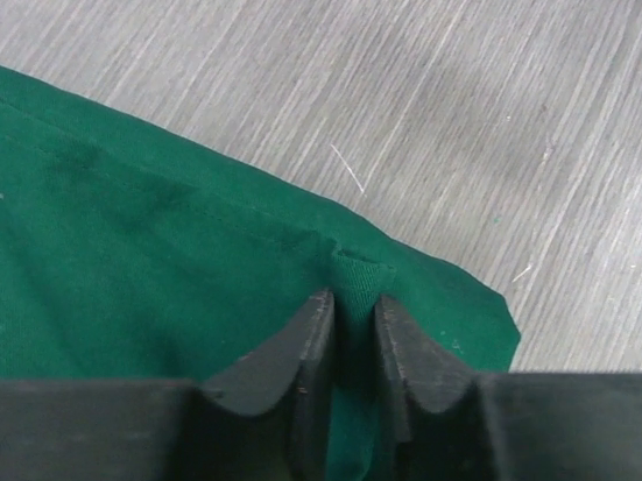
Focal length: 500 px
What distance is the spot at column 134, row 57 from the camera at?
Options: 0.116 m | 0.054 m | 0.249 m
0.249 m
depth of the green cloth @ column 42, row 250
Options: 0.095 m | 0.154 m
0.154 m
Report the point-to-point distance between the spot at column 35, row 285 and the green cloth @ column 42, row 250.
0.011 m
Give an estimate of the distance between the spot at column 296, row 105 and the spot at column 162, row 15.
Options: 0.025 m | 0.081 m | 0.045 m | 0.145 m
0.081 m
Work out how far the spot at column 296, row 105 is from the camera's viewpoint.
Options: 0.243 m | 0.128 m
0.243 m
